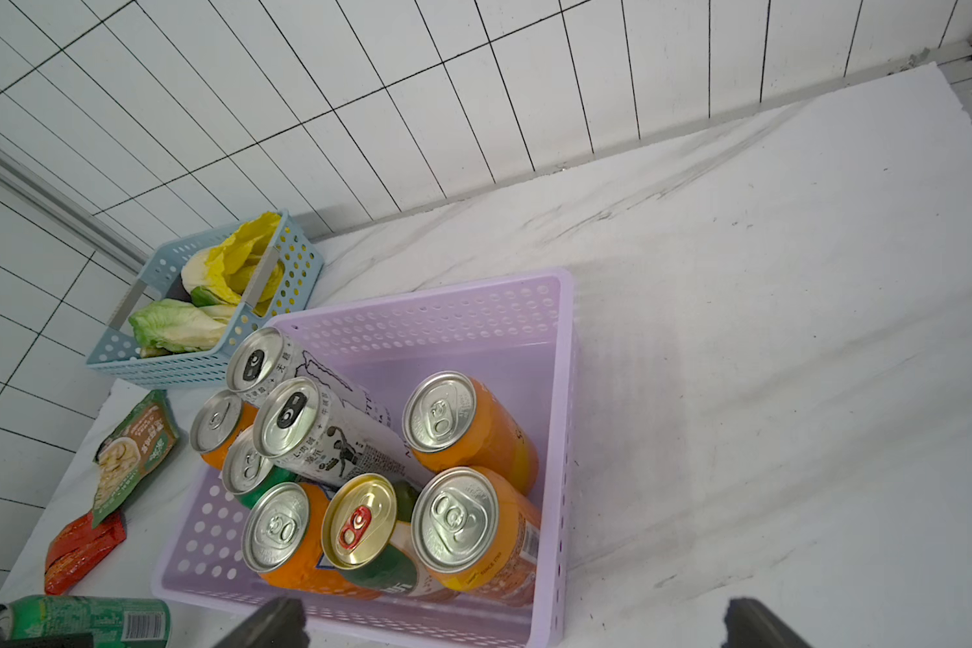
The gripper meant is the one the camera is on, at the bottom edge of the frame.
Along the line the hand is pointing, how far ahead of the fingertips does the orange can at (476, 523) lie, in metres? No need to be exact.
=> 0.12
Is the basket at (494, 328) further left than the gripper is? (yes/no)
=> yes
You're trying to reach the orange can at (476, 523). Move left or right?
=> left
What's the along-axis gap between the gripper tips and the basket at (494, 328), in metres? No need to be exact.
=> 0.33
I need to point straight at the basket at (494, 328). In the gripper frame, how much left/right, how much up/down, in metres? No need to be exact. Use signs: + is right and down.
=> [-0.02, 0.06]
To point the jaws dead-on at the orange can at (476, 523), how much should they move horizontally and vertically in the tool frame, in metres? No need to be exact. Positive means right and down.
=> [-0.02, 0.09]
